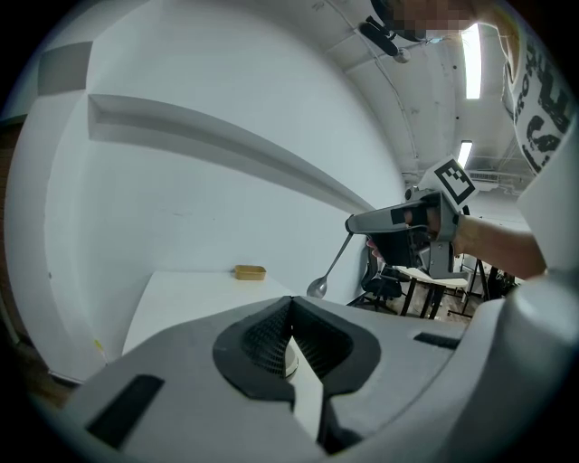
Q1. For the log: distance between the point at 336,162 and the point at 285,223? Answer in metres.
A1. 0.670 metres

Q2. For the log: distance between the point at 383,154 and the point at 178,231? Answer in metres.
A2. 2.771 metres

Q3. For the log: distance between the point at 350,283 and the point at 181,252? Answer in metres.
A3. 1.943 metres

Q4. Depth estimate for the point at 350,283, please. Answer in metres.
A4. 1.768 metres

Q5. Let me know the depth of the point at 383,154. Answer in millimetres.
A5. 1853 millimetres

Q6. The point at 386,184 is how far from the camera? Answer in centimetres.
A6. 200.8 centimetres

